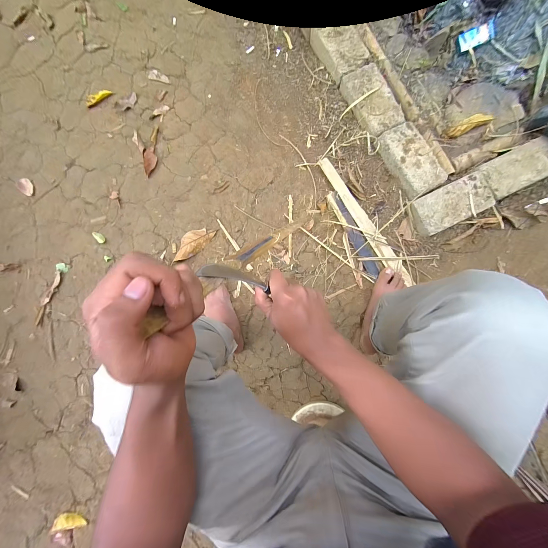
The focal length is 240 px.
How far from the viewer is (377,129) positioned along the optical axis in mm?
710

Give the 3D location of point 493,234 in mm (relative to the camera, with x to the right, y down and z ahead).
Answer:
(651, -118, 715)

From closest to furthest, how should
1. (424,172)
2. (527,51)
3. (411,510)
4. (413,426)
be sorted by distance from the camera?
1. (413,426)
2. (411,510)
3. (424,172)
4. (527,51)

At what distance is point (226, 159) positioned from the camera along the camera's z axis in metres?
0.827

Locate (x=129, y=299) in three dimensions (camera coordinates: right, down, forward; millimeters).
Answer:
(-86, 15, 144)

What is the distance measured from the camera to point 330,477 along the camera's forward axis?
0.353 meters

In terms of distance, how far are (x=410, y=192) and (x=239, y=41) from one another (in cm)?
81.8

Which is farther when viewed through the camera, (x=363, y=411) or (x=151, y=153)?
(x=151, y=153)

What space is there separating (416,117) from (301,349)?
0.810 metres

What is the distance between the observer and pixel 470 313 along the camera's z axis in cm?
26.1

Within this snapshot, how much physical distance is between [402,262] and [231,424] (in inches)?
24.21

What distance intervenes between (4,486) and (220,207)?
1173 millimetres

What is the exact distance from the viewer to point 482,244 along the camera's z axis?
715 mm

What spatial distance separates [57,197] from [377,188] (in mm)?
1108

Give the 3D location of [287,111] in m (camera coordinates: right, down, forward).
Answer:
(0.047, -0.552, 0.821)

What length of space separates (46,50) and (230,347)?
1.413 meters

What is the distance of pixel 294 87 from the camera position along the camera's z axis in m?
0.826

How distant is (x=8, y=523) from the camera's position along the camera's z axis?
2.568 feet

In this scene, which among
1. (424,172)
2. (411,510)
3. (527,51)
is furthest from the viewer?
(527,51)

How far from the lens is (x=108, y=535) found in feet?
0.740

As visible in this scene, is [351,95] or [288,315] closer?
[288,315]

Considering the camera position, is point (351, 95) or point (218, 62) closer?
point (351, 95)

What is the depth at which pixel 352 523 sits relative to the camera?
11.46 inches
